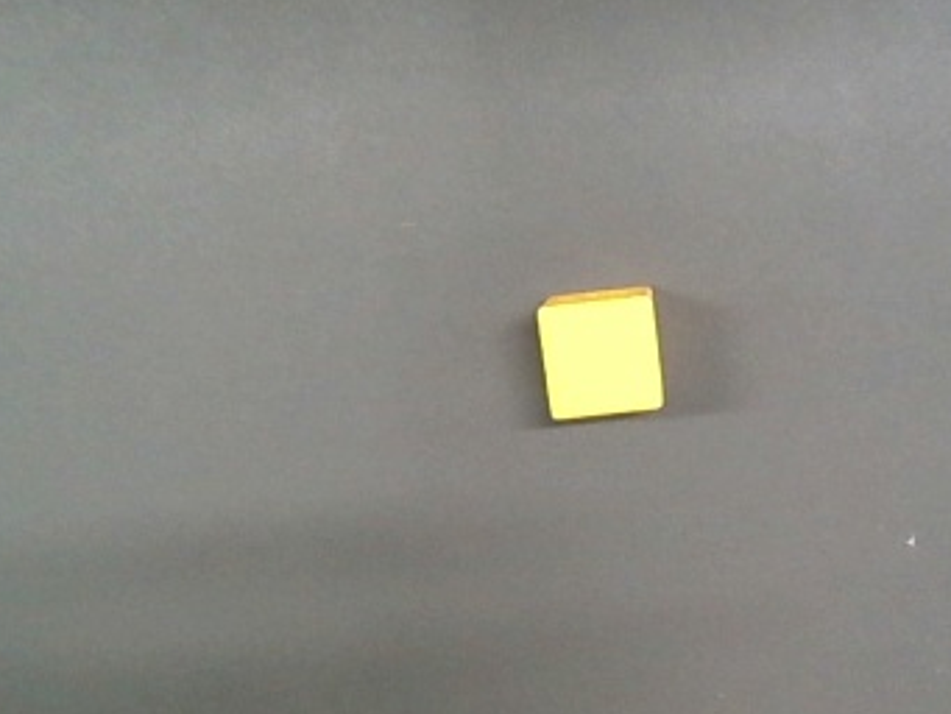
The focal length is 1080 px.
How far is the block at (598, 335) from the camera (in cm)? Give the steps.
Actual size ≈ 5.4 cm
Opposite edges: (593, 291), (607, 413)
Size in pixels = √((607 − 593)² + (413 − 291)²) = 123 px
Depth = focal length × actual size / size in pixels = 1080 × 5.4 / 123 = 47.4 cm
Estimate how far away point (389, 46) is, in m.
0.49
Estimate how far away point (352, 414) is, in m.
0.53
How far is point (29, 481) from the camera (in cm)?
53.6
